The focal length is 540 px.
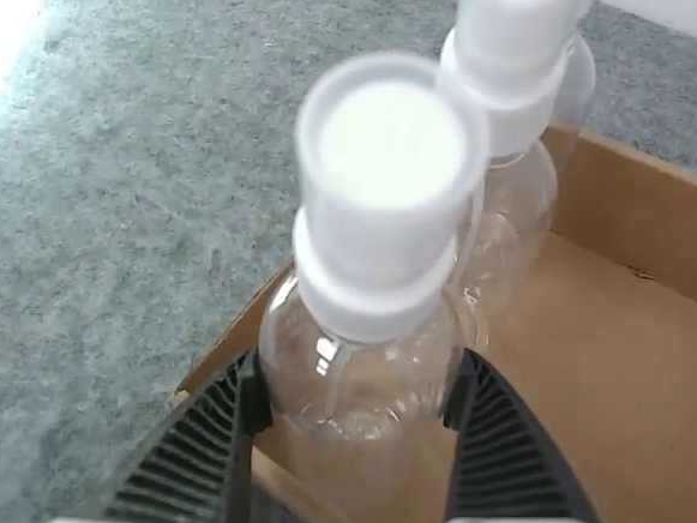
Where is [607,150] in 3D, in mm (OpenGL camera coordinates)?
(90, 39, -188)

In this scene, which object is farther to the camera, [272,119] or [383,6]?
[383,6]

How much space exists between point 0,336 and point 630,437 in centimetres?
23.5

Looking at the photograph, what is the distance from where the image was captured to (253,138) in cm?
26.9

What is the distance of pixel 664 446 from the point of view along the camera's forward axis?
18.1 centimetres

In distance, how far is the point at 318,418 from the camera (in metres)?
0.110

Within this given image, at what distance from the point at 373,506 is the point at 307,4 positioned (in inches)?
11.15

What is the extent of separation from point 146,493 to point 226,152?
207 millimetres

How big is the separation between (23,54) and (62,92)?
46 millimetres

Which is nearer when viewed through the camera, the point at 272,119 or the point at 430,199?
the point at 430,199

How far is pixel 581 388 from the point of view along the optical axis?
0.194m

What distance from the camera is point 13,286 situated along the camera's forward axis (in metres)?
0.224

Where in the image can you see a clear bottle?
(359,362)

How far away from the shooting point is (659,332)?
0.204m

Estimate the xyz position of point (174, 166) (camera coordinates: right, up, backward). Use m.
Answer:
(-0.082, 0.045, -0.259)

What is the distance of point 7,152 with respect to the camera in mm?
266

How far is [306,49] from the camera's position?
0.305 meters

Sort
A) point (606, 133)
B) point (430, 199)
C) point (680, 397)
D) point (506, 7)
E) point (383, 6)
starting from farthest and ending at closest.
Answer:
1. point (383, 6)
2. point (606, 133)
3. point (680, 397)
4. point (506, 7)
5. point (430, 199)
